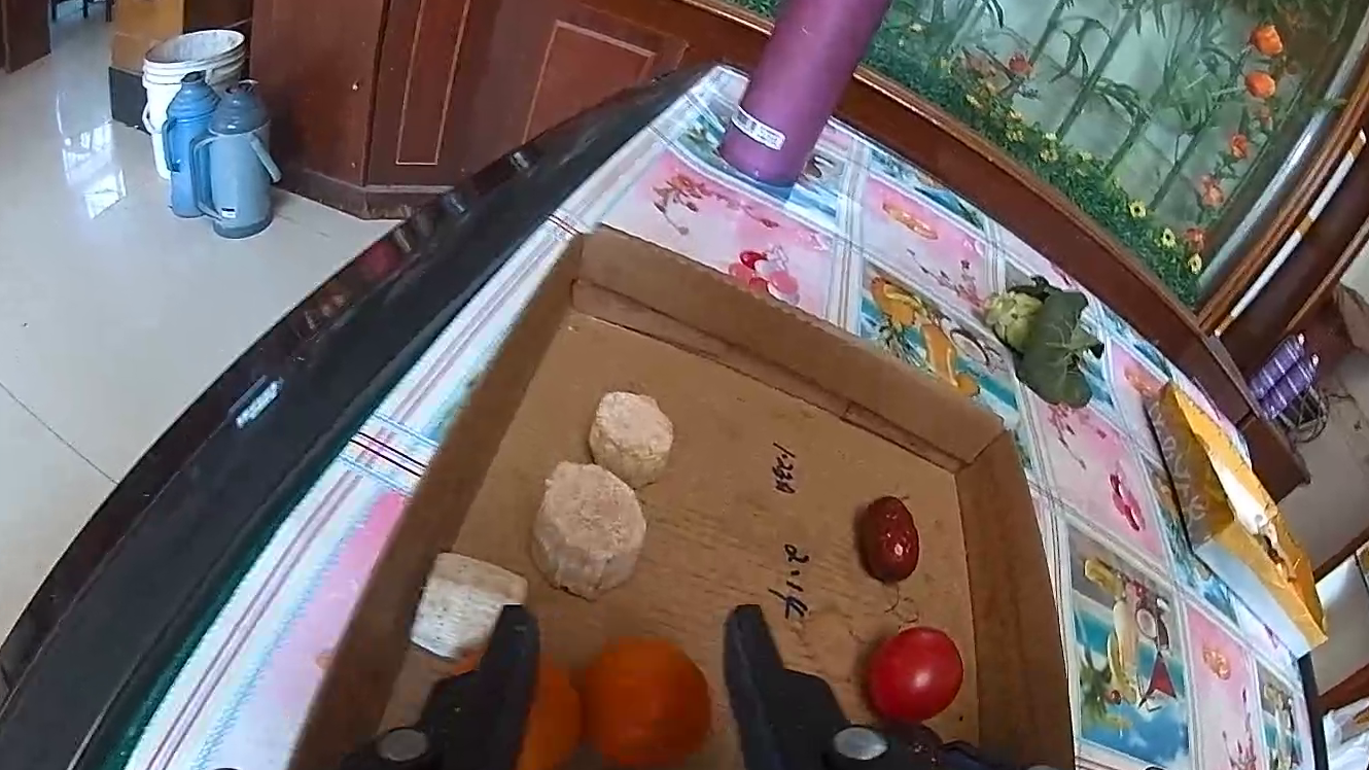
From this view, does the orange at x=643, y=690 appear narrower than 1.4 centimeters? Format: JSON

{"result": false}

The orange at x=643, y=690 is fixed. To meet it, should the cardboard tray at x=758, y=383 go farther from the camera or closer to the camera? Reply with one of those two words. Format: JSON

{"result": "closer"}

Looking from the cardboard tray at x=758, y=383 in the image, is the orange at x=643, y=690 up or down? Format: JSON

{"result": "down"}

